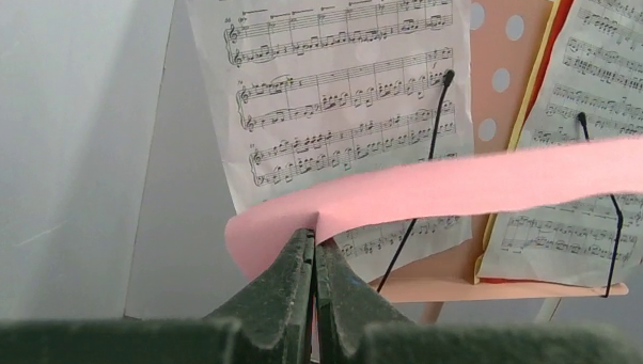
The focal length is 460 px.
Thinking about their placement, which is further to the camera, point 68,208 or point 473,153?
point 68,208

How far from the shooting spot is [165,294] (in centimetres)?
92.5

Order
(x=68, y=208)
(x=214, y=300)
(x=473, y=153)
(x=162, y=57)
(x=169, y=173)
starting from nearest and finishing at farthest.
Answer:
(x=473, y=153) < (x=68, y=208) < (x=162, y=57) < (x=169, y=173) < (x=214, y=300)

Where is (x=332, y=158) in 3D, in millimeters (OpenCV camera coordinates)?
(8, -18, 348)

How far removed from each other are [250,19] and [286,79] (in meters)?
0.05

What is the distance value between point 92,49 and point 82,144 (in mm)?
123

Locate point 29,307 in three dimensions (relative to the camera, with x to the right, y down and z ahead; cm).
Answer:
(-36.3, 15.7, 56.7)

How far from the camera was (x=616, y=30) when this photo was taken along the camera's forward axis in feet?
1.37

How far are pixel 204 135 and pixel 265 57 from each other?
0.55 m

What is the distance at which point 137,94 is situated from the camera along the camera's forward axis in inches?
28.67

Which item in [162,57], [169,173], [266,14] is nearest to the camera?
[266,14]

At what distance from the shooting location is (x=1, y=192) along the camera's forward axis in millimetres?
460

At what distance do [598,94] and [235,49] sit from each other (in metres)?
0.34

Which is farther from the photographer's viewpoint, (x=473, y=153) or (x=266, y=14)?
(x=473, y=153)

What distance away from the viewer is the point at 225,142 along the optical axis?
1.043 ft

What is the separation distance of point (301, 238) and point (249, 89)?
20.4 centimetres

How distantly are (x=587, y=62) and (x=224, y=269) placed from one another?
2.331ft

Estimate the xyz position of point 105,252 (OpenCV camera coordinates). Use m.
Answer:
(-0.361, 0.118, 0.766)

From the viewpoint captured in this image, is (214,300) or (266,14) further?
(214,300)

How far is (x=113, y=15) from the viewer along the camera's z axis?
593 millimetres

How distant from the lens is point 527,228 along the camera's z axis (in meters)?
0.44

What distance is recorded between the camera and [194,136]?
0.83m

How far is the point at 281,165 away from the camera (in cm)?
33.4
